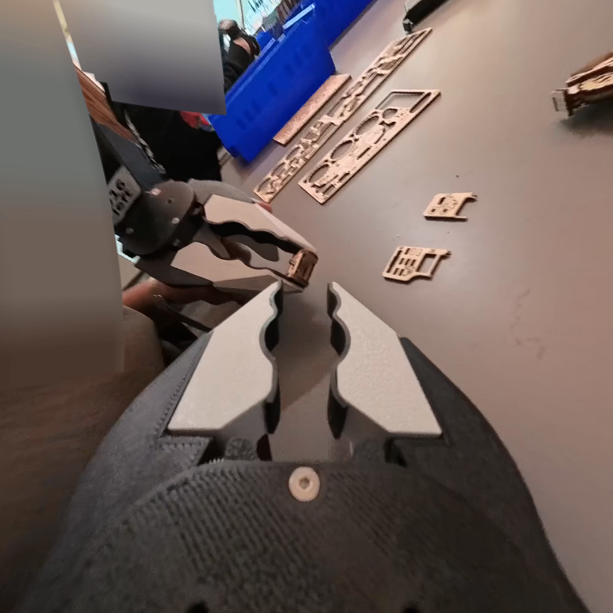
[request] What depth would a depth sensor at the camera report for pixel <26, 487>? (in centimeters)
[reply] Roughly 13.3 cm from the viewpoint.
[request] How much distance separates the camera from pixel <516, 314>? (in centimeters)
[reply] The depth is 13.2 cm.
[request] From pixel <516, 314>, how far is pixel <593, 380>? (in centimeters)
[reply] Straight line: 3.9 cm.
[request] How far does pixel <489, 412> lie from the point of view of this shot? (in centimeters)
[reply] It's about 11.9 cm away.
